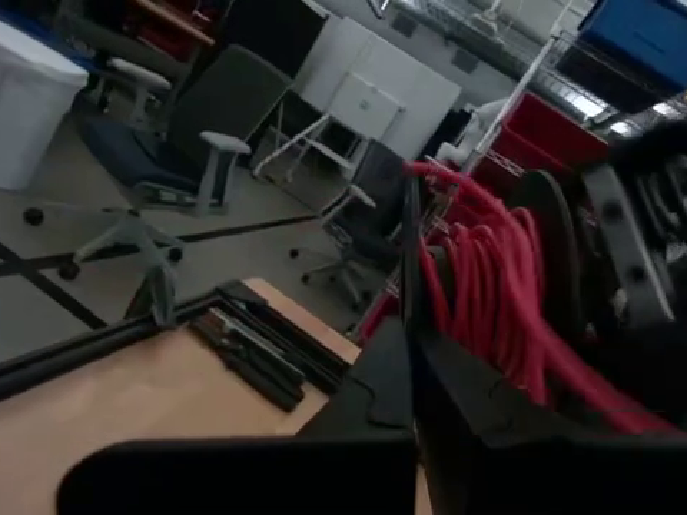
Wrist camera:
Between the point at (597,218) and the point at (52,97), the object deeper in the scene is the point at (52,97).
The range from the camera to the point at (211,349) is 0.6m.
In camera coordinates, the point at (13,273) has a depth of 1.7m.
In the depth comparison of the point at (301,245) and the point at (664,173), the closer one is the point at (664,173).
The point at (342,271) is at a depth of 3.3m.
